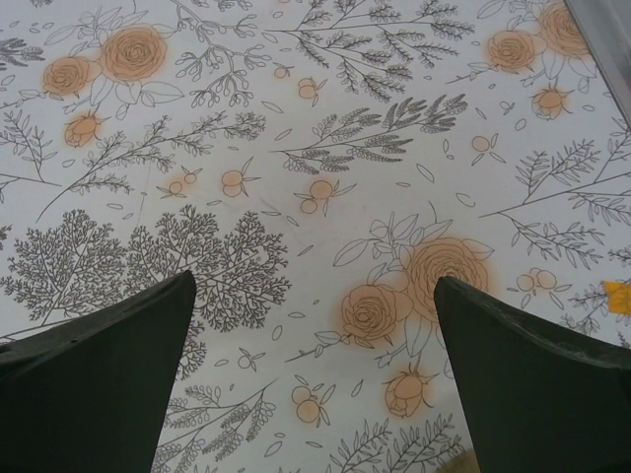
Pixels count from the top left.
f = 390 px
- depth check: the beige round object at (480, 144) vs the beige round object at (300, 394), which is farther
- the beige round object at (480, 144)
